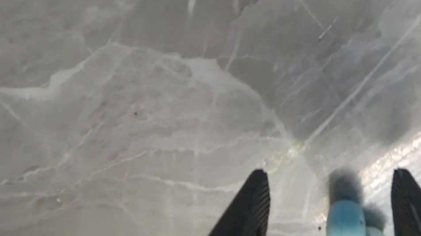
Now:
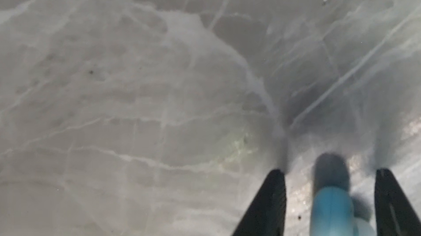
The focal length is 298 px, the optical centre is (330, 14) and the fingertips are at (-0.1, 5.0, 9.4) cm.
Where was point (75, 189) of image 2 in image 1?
[132, 210]
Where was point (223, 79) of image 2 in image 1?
[241, 111]
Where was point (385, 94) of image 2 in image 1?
[383, 114]
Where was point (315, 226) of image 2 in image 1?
[331, 235]
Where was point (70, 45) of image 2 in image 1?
[118, 93]
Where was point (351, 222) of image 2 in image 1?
[364, 231]
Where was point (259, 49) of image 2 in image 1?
[269, 84]
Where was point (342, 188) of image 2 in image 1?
[354, 200]
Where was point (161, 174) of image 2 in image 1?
[198, 195]
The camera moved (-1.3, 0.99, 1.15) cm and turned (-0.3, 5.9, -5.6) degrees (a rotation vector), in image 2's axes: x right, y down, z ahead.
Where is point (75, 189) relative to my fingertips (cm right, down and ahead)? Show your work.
Same point in image 1: (132, 210)
Lens distortion: small, but non-square pixels can throw off triangulation
Estimated depth ≈ 10.3 cm
Right of the camera ≈ -8.8 cm
Down from the camera ≈ 5.7 cm
From the fingertips = (right, down, depth) - fingertips = (-8.8, 5.7, 10.3) - (-0.1, 5.0, 9.4) = (-8.7, 0.7, 0.9) cm
If I closed now, would that point be between the fingertips? no
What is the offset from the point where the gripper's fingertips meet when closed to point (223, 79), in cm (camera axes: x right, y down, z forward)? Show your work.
Same point in image 1: (241, 111)
Lens distortion: small
Corrected for the turn = (241, 111) rotated by (0.3, -5.9, 5.6) degrees = (197, 102)
Shift in x = 197 - 223 = -26 px
Pixels from centre = 197 - 330 = -133 px
Depth = (focal length * move right - pixels from centre * move ahead) / shift = (298 * (-1.3) - (-133) * 1.15) / (-26) = (-387.4 - (-152.95)) / (-26) = -234.45 / (-26) = 9.0 cm
Right of the camera ≈ -3.2 cm
Down from the camera ≈ 1.8 cm
From the fingertips = (right, down, depth) - fingertips = (-3.2, 1.8, 9.0) - (-0.1, 5.0, 9.4) = (-3.1, -3.2, -0.4) cm
If I closed now, would that point be between the fingertips? no
